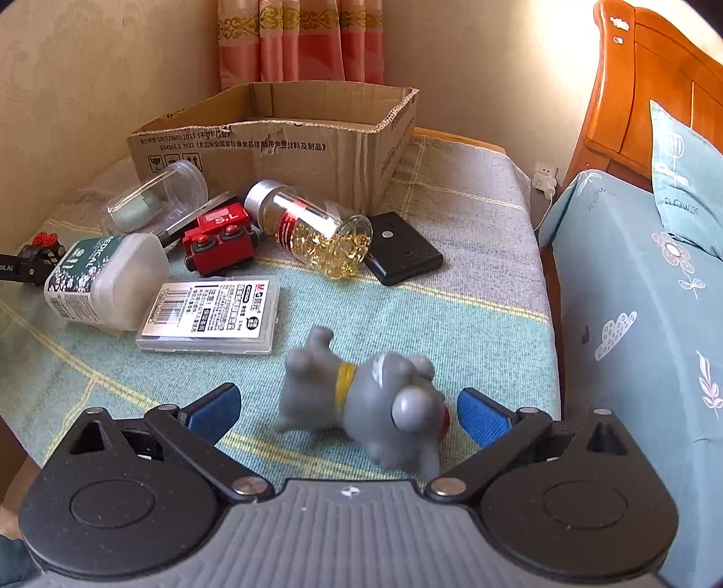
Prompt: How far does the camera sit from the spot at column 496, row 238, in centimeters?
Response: 26.3 cm.

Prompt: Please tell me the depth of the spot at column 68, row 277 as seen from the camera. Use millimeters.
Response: 163 mm.

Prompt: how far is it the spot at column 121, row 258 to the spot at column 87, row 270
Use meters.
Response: 0.028 m.

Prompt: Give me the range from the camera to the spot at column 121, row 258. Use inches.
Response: 6.8 in.

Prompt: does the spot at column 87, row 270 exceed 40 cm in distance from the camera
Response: Nope.

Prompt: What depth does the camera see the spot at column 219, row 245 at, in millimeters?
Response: 210 mm.

